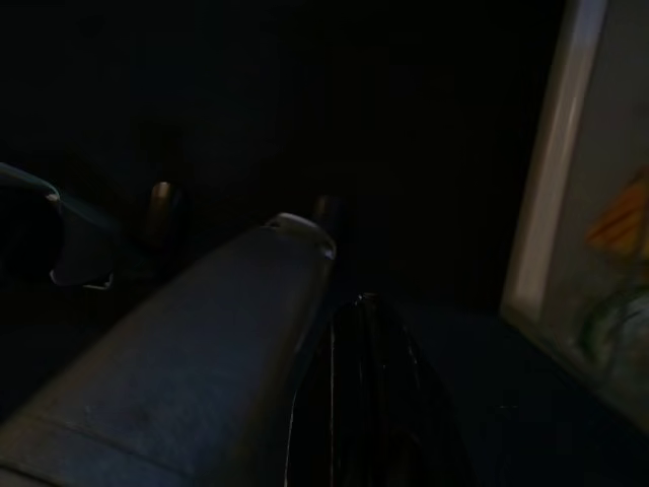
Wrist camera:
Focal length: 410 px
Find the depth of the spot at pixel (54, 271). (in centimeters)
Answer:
40.3 cm
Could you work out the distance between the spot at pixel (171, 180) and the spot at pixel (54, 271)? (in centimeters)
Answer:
30.3 cm
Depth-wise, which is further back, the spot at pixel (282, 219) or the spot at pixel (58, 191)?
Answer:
the spot at pixel (58, 191)
